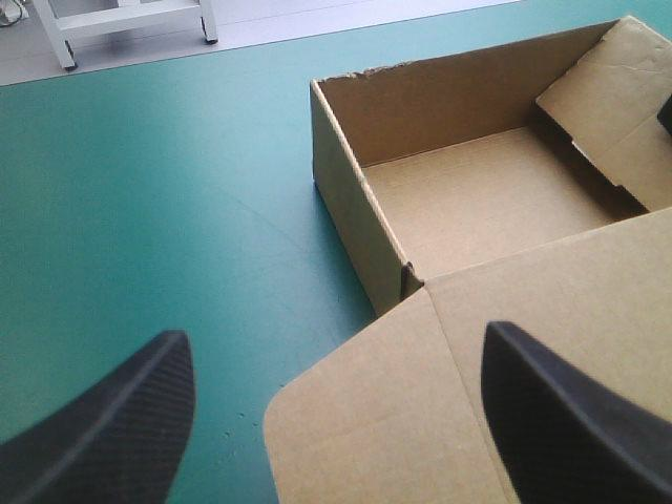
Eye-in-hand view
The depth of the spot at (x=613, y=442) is 0.070 meters.
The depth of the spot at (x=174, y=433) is 0.107 meters.
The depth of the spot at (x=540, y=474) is 0.092 meters.
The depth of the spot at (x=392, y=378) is 0.253 meters.
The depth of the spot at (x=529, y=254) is 0.288 meters.
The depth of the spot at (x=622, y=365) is 0.261 meters.
